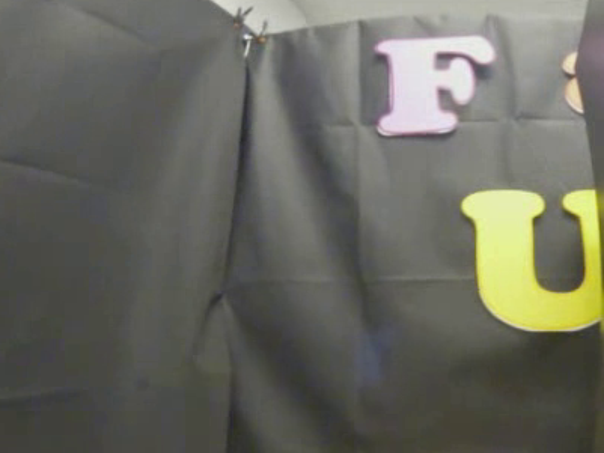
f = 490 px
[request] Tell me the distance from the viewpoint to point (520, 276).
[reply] About 0.887 m.
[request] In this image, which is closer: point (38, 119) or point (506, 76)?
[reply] Point (38, 119).
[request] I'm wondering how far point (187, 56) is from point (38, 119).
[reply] About 0.487 m.
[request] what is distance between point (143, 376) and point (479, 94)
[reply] About 1.040 m.
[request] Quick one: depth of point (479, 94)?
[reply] About 1.096 m.
